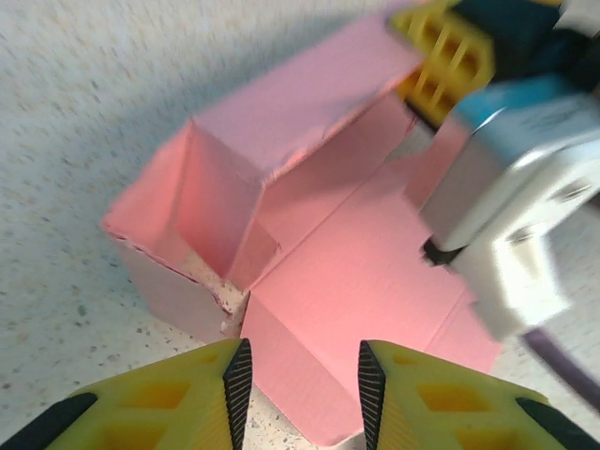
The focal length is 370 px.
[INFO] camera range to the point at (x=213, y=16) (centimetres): 27.9
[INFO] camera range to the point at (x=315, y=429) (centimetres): 19.1
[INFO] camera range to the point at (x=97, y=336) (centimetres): 17.8
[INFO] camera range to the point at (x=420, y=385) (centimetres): 6.8
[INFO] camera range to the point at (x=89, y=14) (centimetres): 24.7
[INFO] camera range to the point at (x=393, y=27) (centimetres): 16.7
